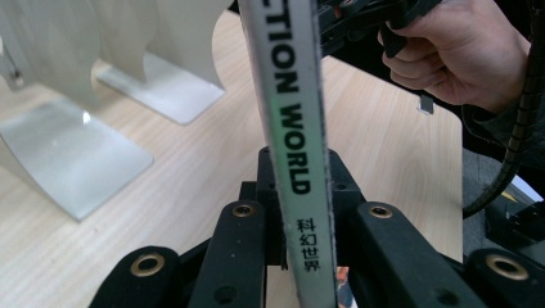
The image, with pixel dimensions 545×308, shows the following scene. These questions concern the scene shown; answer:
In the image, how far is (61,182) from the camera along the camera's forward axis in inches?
9.38

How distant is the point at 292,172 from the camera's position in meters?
0.049

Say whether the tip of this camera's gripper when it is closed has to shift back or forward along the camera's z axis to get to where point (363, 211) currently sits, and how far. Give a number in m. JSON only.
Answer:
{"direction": "back", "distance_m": 0.040}

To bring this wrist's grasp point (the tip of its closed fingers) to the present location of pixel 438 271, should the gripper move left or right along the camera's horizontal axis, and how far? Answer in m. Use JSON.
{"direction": "right", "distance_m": 0.022}

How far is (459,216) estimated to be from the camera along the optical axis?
0.311m

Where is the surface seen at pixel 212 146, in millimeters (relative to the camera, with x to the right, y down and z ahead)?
(-64, -8, 300)

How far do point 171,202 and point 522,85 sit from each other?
28.9 cm

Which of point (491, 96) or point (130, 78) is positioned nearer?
point (491, 96)

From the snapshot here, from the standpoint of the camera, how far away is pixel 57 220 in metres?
0.217

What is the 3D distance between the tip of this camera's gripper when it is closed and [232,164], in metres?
0.184

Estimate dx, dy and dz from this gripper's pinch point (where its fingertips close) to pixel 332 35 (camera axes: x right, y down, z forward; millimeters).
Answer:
(24, -73, 41)

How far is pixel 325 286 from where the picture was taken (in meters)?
0.065

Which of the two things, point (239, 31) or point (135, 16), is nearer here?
point (135, 16)

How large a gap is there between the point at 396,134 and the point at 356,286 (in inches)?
13.94

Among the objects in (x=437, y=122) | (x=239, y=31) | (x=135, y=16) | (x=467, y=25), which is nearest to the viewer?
(x=467, y=25)

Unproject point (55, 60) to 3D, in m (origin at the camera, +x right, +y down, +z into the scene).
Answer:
(-0.194, -0.084, 0.248)

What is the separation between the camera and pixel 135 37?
27.8 cm

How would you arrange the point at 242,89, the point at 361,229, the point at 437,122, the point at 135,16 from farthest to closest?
the point at 437,122 > the point at 242,89 > the point at 135,16 > the point at 361,229

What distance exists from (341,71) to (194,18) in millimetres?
260

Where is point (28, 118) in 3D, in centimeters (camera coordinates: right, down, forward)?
(-24.1, -3.5, 27.4)

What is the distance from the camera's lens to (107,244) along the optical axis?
21.3cm

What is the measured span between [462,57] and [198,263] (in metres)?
0.205

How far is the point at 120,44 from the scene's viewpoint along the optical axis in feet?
0.959

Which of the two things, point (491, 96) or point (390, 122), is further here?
point (390, 122)

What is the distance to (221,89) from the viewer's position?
36.4 centimetres

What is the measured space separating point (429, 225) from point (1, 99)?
0.461 meters

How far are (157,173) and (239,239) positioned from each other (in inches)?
8.87
